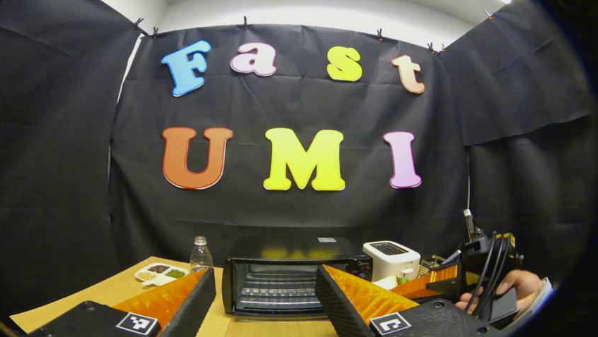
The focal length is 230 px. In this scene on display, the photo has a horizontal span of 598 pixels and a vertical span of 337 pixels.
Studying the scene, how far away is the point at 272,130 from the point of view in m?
0.914

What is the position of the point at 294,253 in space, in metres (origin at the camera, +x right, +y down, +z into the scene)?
(-0.005, 0.213, 0.467)

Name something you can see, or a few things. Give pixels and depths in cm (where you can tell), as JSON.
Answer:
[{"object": "divided snack tray", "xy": [160, 274], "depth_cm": 51.6}, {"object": "clear bottle", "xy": [201, 254]}, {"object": "black oven", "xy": [290, 274]}]

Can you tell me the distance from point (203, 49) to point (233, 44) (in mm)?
156

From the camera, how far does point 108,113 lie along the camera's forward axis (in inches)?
26.73

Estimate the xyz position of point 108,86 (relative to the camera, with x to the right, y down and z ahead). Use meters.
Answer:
(-0.810, -0.423, 0.652)

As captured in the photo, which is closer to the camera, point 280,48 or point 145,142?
point 145,142

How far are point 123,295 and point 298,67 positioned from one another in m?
1.201

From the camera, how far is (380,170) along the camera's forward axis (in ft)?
3.080

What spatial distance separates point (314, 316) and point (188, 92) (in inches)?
41.24

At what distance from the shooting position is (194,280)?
0.369ft

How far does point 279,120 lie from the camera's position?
93.0 centimetres

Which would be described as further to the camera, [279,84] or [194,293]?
[279,84]

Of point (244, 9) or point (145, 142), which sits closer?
point (145, 142)

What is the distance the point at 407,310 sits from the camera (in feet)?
0.233

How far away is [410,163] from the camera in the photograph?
0.951 m

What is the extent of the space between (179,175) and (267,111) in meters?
0.481

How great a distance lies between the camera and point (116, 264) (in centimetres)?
66.8
